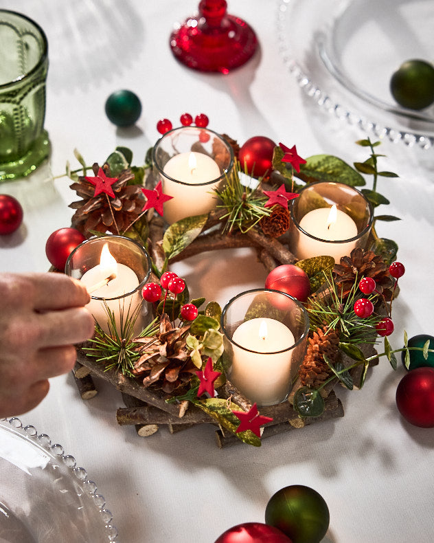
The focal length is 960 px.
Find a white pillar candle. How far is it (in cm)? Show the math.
Pixel: (112, 290)
Edges: (104, 245), (119, 330)
Size in the image = √((119 − 104)² + (330 − 245)²) = 86 px
True size ≈ 5.6 cm
Depth = focal length × true size / size in the image = 960 × 5.6 / 86 = 62.5 cm
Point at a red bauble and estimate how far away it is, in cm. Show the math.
Pixel: (62, 246)
Edges: (51, 262), (74, 228)
Size in the image = √((74 − 51)² + (262 − 228)²) = 41 px
True size ≈ 2.8 cm
Depth = focal length × true size / size in the image = 960 × 2.8 / 41 = 65.6 cm
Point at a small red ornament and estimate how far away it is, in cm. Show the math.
Pixel: (289, 281)
Edges: (268, 273), (310, 289)
Size in the image = √((310 − 268)² + (289 − 273)²) = 45 px
True size ≈ 2.9 cm
Depth = focal length × true size / size in the image = 960 × 2.9 / 45 = 61.9 cm
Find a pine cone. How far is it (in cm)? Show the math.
Pixel: (165, 359)
Edges: (165, 313), (165, 392)
Size in the image = 392 − 313 = 79 px
True size ≈ 4.9 cm
Depth = focal length × true size / size in the image = 960 × 4.9 / 79 = 59.5 cm
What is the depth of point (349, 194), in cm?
67.8
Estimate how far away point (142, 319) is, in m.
0.631
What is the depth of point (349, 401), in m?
0.647
